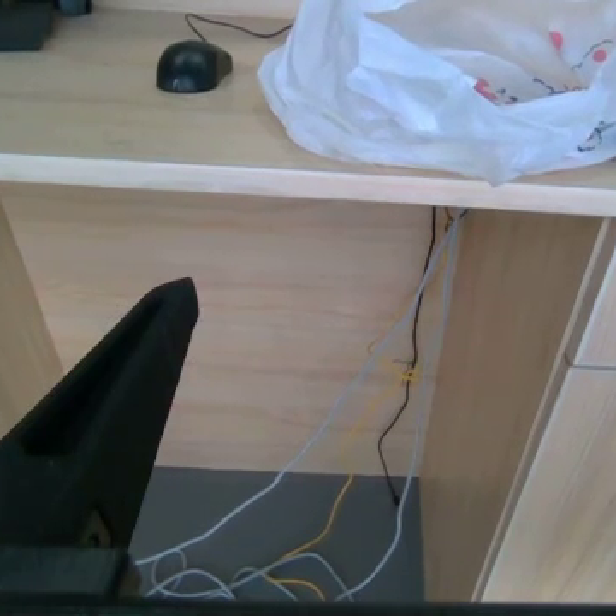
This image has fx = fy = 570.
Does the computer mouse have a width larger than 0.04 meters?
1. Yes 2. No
1. Yes
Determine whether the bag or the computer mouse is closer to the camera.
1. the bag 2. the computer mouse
1. the bag
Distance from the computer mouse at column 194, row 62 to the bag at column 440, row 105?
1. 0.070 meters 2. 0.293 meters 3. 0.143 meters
2. 0.293 meters
